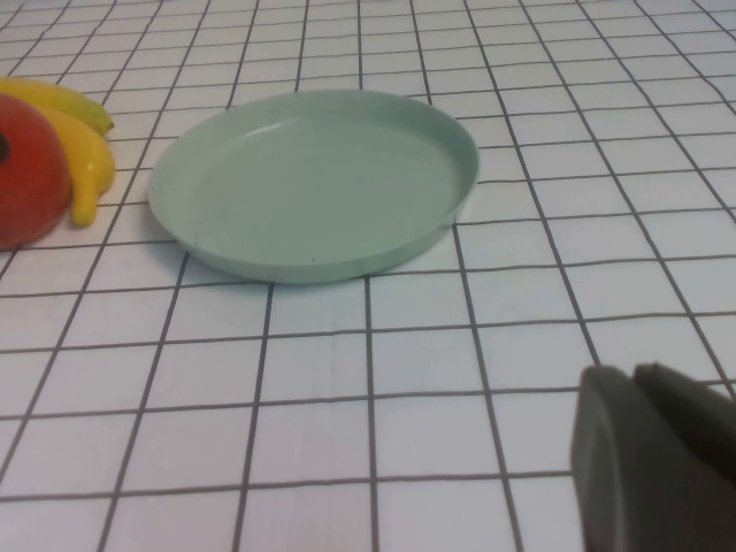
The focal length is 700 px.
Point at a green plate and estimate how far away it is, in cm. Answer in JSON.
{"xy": [309, 183], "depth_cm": 41.5}
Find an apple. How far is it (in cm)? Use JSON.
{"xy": [29, 171], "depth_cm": 35.3}
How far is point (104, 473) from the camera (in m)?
0.269
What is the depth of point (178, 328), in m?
0.328
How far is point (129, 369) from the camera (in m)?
0.310
